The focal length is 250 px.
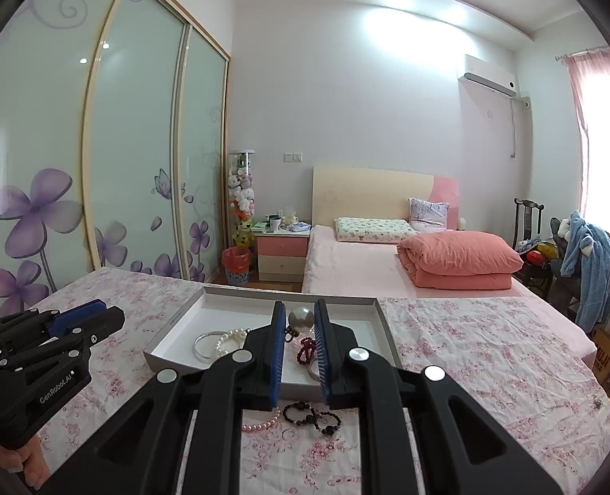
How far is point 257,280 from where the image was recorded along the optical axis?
2.22 metres

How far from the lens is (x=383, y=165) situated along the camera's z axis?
220.2 centimetres

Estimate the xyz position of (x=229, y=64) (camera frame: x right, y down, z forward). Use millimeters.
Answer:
(-780, -1920, 1980)

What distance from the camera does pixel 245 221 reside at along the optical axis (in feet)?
7.39

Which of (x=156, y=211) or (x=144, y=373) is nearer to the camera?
(x=144, y=373)

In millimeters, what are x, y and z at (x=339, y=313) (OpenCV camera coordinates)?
(61, 117, 424)

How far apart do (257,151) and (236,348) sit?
7.316 feet

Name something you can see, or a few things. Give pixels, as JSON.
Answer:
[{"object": "pink pearl strand", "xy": [262, 425]}, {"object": "black bead bracelet", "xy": [309, 414]}]

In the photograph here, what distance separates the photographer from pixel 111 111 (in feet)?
2.61

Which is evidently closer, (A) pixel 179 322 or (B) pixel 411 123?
(A) pixel 179 322

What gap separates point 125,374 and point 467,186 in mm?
2883

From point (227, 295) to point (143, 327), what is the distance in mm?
173

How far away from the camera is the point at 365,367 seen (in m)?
0.07

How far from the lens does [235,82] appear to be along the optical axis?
6.703 feet

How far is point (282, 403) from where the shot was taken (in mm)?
242

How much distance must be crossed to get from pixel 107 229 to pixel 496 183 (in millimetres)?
3414

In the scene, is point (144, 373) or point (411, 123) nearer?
point (144, 373)

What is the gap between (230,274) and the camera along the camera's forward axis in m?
2.11
